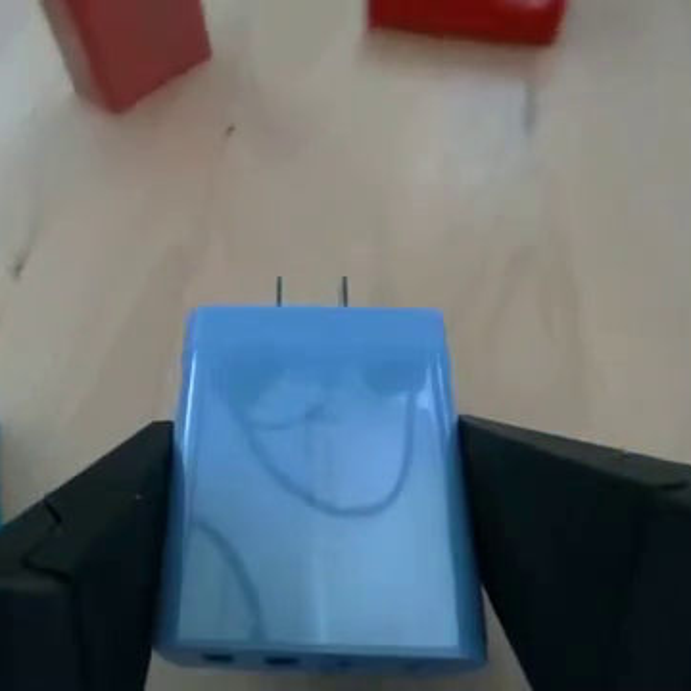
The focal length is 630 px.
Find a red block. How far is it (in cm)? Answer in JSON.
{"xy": [133, 41], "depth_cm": 19.4}
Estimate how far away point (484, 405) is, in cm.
13.1
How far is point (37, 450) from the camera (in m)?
0.14
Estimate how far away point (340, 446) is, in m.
0.09
